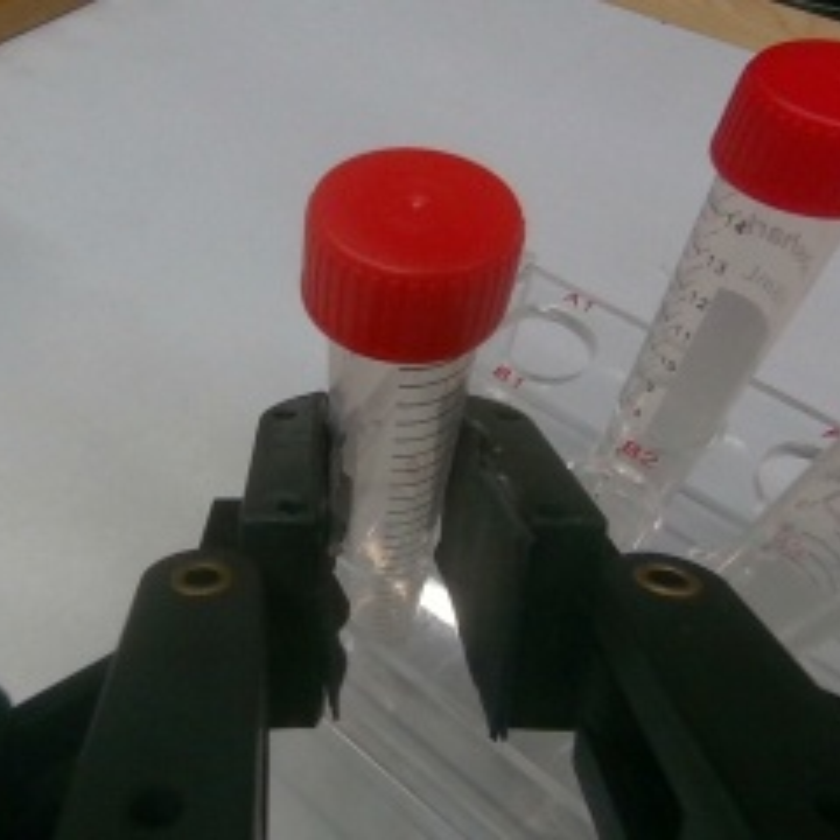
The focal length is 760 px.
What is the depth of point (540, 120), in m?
0.296
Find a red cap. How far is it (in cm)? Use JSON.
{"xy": [414, 229], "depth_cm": 5.8}
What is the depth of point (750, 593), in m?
0.080
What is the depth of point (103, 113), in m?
0.304
